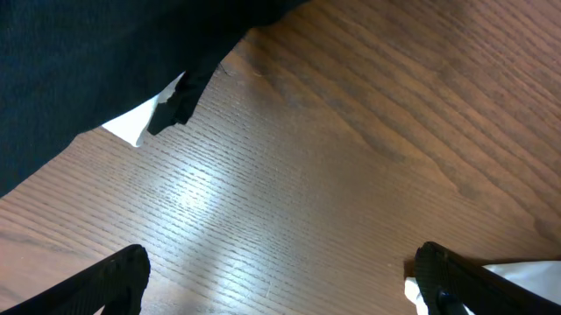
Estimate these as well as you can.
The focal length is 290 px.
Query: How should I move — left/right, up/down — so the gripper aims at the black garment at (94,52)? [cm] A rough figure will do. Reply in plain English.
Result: The lateral and vertical move bringing the gripper in line with the black garment is 7 centimetres left and 6 centimetres up.
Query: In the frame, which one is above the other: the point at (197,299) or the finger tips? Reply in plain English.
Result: The finger tips appear above the point at (197,299) in the frame.
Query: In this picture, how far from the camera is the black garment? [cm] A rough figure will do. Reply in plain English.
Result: The depth of the black garment is 10 centimetres.
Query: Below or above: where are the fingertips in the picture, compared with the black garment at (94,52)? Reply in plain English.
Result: The fingertips appear below the black garment at (94,52) in the picture.
